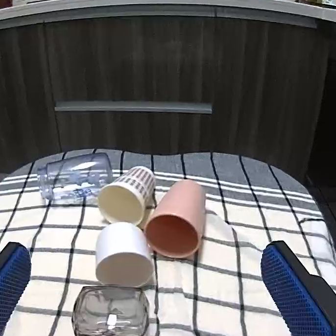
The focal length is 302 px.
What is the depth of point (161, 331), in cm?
29.9
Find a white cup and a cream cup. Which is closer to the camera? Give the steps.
White cup: at (124, 255), depth ≈ 32.6 cm
Cream cup: at (126, 193), depth ≈ 43.2 cm
Compare the depths: 32.6 < 43.2
Answer: white cup
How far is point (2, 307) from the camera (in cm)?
8.4
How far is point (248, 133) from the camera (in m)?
1.09
